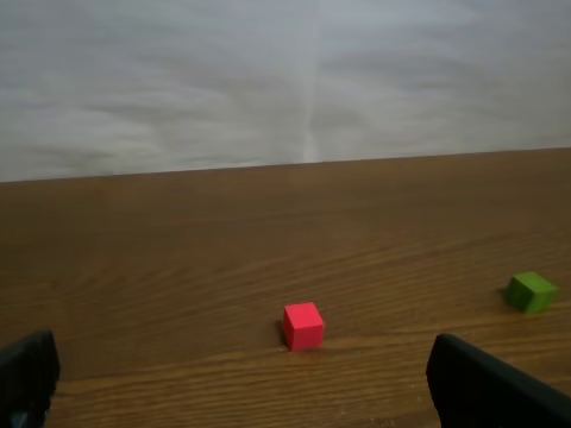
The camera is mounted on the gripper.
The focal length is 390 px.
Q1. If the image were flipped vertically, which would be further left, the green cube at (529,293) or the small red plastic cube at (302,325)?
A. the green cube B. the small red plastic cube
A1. B. the small red plastic cube

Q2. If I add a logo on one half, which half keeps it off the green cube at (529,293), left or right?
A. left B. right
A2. A. left

